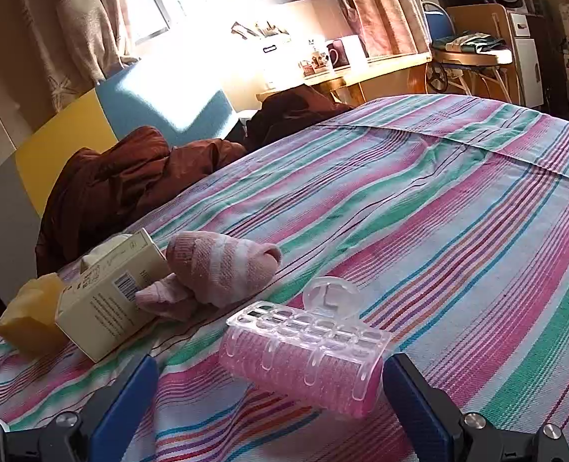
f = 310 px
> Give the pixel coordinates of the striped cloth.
471,228
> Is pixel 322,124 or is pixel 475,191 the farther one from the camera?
Pixel 322,124
